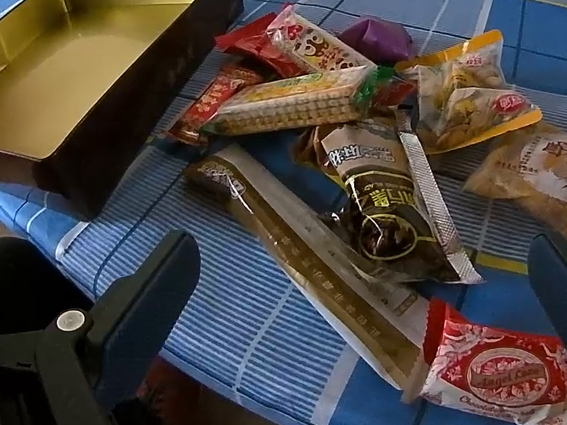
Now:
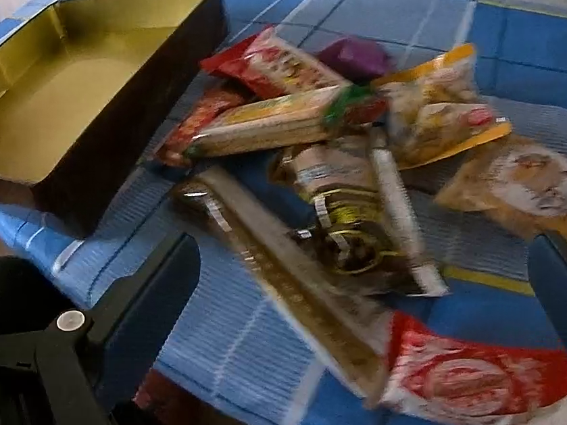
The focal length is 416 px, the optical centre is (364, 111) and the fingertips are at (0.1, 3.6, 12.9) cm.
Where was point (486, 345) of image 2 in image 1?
[525, 334]
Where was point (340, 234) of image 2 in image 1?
[376, 217]
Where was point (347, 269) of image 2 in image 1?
[380, 254]
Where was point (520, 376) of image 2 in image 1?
[559, 364]
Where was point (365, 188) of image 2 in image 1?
[398, 171]
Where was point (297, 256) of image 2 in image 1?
[327, 240]
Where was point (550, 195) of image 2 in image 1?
out of view
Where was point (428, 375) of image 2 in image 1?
[468, 365]
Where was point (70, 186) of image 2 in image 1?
[74, 165]
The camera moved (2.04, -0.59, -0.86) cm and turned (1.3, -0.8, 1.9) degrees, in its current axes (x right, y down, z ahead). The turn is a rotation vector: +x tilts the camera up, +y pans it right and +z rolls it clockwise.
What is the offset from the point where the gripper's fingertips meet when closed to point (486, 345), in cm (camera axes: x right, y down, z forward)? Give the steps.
Match in image 1: (525, 334)
Lens distortion: too large to triangulate
Estimated depth ≈ 15.1 cm
Right of the camera ≈ 5.2 cm
Down from the camera ≈ 9.9 cm
Offset = (right, down, depth) - fingertips = (5.2, 9.9, 15.1) - (0.1, 3.6, 12.9) = (5.1, 6.3, 2.2) cm
Between the fingers? no
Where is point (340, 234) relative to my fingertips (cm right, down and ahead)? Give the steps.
Match in image 1: (376, 217)
Lens distortion: small
With the camera's turn undone = (376, 217) rotated by (-1.3, 0.8, -1.9) degrees = (386, 227)
Shift in x = 386 - 340 = 46 px
Pixels from centre = 386 - 364 = 22 px
Depth = (focal length × move right - pixels from centre × move ahead) / shift = (416 × 2.04 - 22 × (-0.86)) / 46 = (848.64 - (-18.92)) / 46 = 867.56 / 46 = 18.9 cm
Right of the camera ≈ -1.1 cm
Down from the camera ≈ 5.8 cm
Offset = (right, down, depth) - fingertips = (-1.1, 5.8, 18.9) - (0.1, 3.6, 12.9) = (-1.2, 2.2, 6.0) cm
Between the fingers? no
